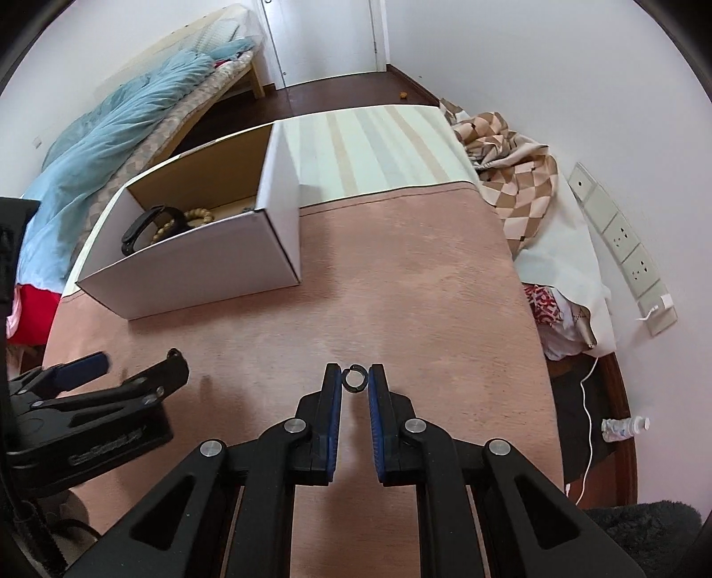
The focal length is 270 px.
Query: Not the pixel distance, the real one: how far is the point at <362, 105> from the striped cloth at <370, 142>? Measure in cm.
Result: 141.9 centimeters
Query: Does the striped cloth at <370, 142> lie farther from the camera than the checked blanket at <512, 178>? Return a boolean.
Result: false
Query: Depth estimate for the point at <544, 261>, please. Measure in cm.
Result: 47.5 centimeters
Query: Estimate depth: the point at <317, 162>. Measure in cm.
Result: 25.7 centimeters
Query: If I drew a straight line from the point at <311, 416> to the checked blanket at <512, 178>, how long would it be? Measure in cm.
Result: 70.2 centimeters
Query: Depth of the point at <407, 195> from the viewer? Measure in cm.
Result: 21.7 centimeters
